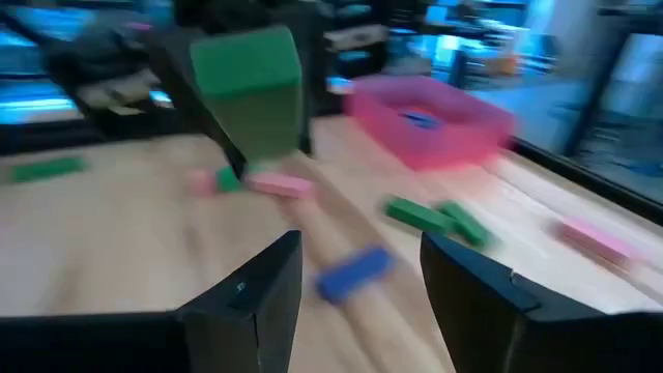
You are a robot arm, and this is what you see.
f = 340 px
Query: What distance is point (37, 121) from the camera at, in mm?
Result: 494 millimeters
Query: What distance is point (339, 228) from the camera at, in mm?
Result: 365 millimeters
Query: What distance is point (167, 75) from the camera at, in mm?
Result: 159 millimeters
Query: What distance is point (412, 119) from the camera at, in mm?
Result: 609 millimeters
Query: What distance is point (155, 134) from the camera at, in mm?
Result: 520 millimeters
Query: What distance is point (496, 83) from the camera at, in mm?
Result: 3818 millimeters
